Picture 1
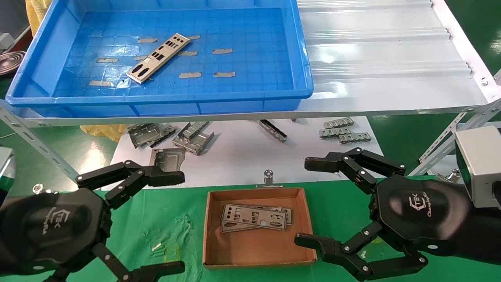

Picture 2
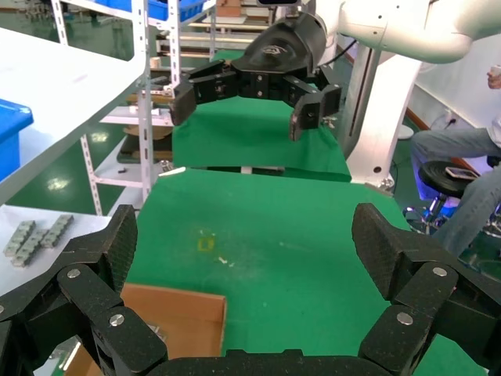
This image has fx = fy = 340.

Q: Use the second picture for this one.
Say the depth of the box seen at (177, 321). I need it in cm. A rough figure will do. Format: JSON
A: {"estimate_cm": 51}
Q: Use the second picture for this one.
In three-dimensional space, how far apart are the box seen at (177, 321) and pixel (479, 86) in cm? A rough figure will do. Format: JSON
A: {"estimate_cm": 314}
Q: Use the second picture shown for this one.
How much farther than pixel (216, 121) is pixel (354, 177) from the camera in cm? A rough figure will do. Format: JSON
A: {"estimate_cm": 71}
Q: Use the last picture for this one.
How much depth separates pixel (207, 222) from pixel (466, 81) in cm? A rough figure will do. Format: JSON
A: {"estimate_cm": 225}
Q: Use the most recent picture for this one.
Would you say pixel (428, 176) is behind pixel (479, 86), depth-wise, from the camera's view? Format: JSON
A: {"estimate": false}
